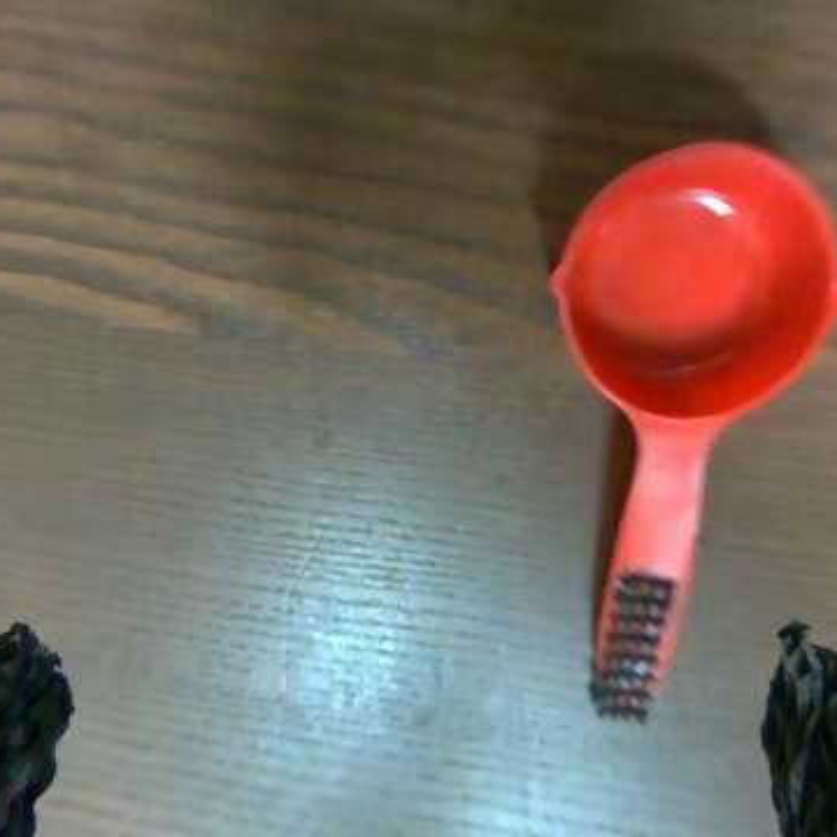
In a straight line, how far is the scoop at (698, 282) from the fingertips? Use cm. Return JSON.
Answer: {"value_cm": 14.5}
